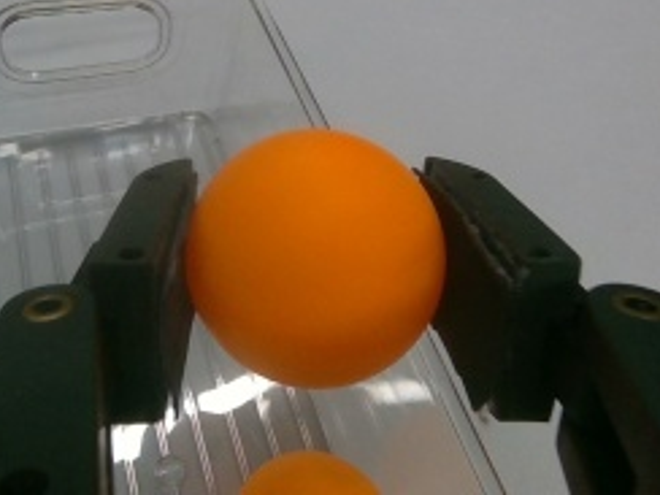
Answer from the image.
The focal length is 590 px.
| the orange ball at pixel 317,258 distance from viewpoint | 0.068 metres. |
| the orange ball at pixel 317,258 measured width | 0.033 metres. |
